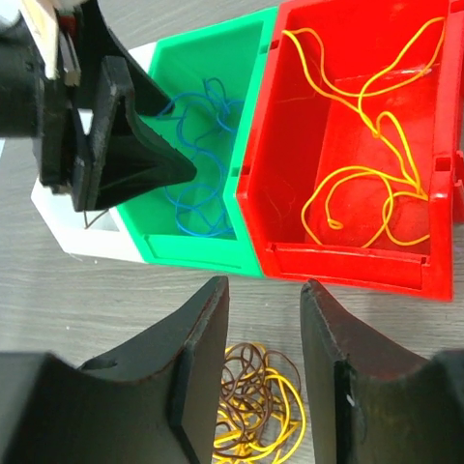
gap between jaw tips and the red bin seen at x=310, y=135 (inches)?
7.2 in
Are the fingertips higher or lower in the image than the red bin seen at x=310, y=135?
lower
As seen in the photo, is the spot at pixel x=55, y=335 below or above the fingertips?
below
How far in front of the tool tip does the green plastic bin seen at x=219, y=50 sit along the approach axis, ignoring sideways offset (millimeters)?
239 mm
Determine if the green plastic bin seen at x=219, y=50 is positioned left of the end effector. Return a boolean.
true
